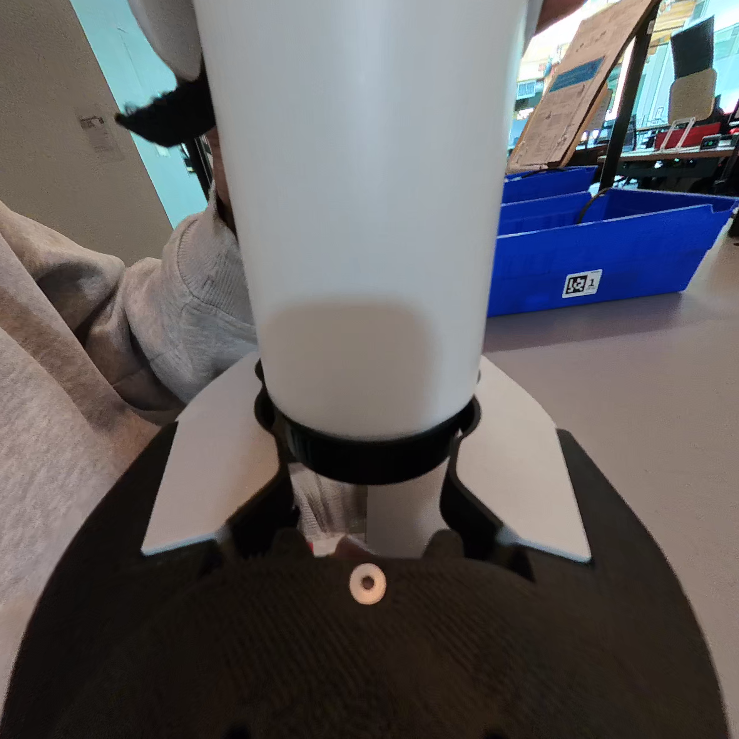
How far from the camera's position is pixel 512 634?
0.045 metres

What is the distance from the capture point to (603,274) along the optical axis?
36.9cm

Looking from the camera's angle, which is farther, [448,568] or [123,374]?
[123,374]

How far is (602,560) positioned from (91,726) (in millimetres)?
80

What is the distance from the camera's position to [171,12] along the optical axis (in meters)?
0.076

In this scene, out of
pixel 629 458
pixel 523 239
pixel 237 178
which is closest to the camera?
pixel 237 178

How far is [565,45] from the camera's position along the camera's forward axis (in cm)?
441.2

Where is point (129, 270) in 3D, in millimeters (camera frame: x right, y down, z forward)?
(-214, -89, 276)

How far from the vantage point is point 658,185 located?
8.229 feet

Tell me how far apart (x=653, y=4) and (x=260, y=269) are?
53.96 inches

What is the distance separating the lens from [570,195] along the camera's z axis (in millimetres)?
500

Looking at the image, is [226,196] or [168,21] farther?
[226,196]

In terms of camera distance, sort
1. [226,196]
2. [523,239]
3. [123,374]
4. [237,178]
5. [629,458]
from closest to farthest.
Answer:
1. [237,178]
2. [226,196]
3. [629,458]
4. [123,374]
5. [523,239]

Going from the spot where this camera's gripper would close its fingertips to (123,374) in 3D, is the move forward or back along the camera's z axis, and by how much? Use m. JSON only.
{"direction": "forward", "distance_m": 0.127}

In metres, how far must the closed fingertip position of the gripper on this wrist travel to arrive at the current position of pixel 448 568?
0.102

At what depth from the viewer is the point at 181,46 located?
8.0 cm

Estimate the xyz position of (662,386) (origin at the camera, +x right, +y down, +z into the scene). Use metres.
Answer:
(0.244, 0.014, 0.259)

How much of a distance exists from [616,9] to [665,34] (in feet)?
20.023

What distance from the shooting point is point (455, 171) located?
0.200 feet

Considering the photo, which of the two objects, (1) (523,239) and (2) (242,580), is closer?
(2) (242,580)

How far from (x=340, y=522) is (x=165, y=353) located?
0.196 m

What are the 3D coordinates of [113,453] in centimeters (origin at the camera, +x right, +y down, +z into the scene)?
(-18.3, 6.0, 22.1)

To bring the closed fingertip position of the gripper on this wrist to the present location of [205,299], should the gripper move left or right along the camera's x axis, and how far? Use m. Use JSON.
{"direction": "left", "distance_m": 0.118}

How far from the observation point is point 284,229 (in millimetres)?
65

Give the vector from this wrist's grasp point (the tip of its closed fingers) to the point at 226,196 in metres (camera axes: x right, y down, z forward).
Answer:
(-0.071, -0.080, 0.010)

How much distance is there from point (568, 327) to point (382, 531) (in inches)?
12.38

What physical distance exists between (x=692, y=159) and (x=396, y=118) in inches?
113.95
